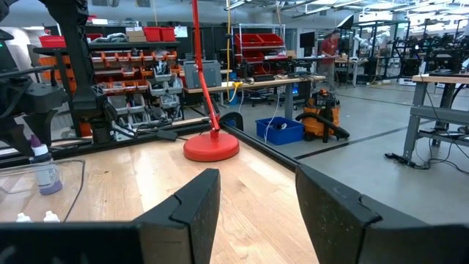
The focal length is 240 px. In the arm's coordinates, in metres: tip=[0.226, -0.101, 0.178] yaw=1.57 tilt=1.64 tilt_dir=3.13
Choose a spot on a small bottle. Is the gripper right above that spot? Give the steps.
Small bottle: pixel (22, 216)
Spot straight below the gripper: below the picture
Gap right in the picture ≈ -0.316 m
Gap up in the picture ≈ 0.180 m
Picture right, in the arm's axes = (cos(yaw), sin(yaw)) = (cos(1.57), sin(1.57)) = (0.001, 1.000)
Picture up, in the arm's axes = (-sin(yaw), cos(yaw)) = (-1.000, 0.001)
Move = gap right × picture right + gap up × picture up = -0.316 × (0.001, 1.000) + 0.180 × (-1.000, 0.001) = (-0.180, -0.316) m
Goal = tip + move = (0.226, -0.101) + (-0.180, -0.316) = (0.046, -0.417) m
Distance to move = √((-0.180)² + (-0.316)²) = 0.364 m
Lined up (within 0.02 m)? 0.364 ≥ 0.02, so no
